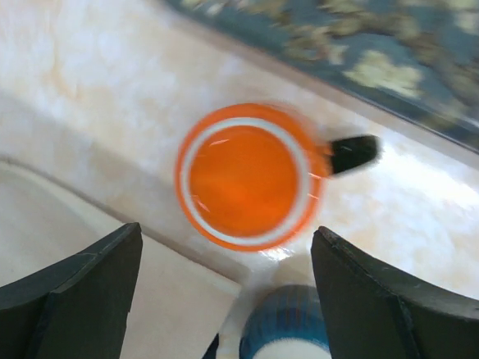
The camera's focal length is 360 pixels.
Q: Which sideways error, right or left from the camera's view, does the black handle have when the gripper is the reference?
A. left B. right
A: B
Q: If the gripper closed right now aiming at the black handle, on which side of the gripper, from the camera's view, would the black handle be left behind, right or left?
A. left B. right
A: B
